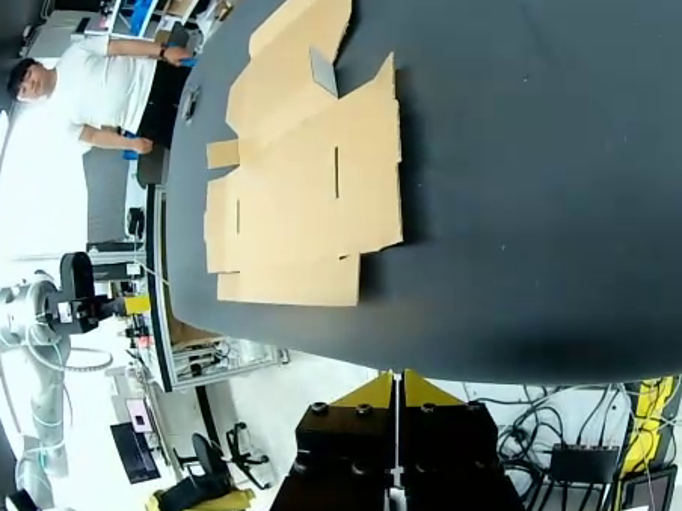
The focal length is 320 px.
deeper of point column 322, row 502 and point column 571, row 27 - point column 571, row 27
sensor-to-point column 599, row 50 distance - 0.103 m
nearest to cam (point column 471, row 148|point column 598, row 407) - point column 471, row 148
